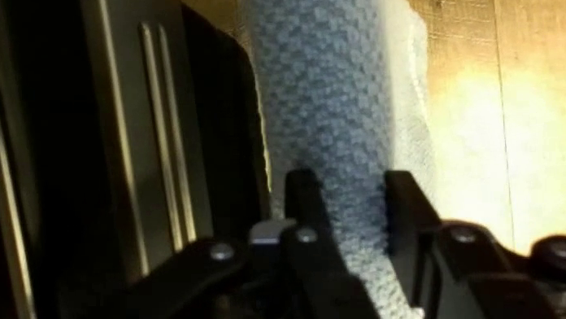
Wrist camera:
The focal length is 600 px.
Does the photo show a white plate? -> No.
Point to any towel, then give the depth in inches. -> <312, 11>, 6.6 inches
What is the distance between the camera and the spot at pixel <91, 32>, in inches? -> Approx. 5.9 inches.
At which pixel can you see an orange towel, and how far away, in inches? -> I can't find the orange towel in this picture.
Can you tell me whether the spot at pixel <211, 168> or the spot at pixel <104, 2> is closer to the camera? -> The spot at pixel <104, 2>.
